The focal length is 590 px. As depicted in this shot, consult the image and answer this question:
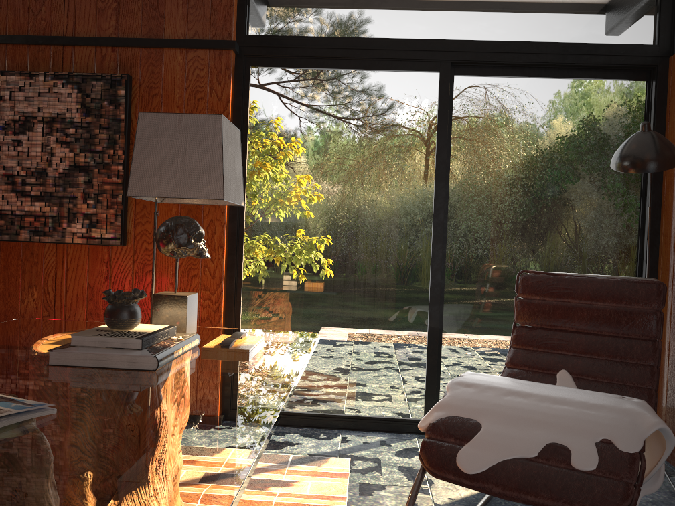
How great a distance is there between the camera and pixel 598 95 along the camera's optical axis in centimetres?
305

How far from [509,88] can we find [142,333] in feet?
7.55

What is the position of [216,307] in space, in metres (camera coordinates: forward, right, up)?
(3.04, -0.62, -0.28)

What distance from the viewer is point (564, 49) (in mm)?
2996

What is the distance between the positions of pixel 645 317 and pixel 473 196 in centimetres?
105

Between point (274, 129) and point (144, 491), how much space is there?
250 centimetres

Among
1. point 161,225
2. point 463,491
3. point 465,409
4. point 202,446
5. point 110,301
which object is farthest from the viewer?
point 463,491

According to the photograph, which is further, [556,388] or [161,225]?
[161,225]

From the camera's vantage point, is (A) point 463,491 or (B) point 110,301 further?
(A) point 463,491

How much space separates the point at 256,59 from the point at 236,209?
2.59ft

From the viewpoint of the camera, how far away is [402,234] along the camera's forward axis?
10.1 feet

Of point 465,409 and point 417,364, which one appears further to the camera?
point 417,364

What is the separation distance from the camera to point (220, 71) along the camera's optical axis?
3.02 meters

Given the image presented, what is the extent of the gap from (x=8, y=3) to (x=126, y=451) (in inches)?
119

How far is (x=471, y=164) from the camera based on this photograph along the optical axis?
10.1ft

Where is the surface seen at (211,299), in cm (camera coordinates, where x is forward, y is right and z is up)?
(304, -64, -24)

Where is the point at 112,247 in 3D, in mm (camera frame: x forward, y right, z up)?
(3066, -1161, 29)

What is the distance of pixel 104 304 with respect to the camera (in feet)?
10.1

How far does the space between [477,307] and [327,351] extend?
2.68ft

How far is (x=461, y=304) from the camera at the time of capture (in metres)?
3.11

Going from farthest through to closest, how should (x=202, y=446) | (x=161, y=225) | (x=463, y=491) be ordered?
(x=463, y=491) → (x=161, y=225) → (x=202, y=446)

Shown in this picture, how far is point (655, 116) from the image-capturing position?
2.98 meters

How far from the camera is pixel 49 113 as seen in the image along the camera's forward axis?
118 inches
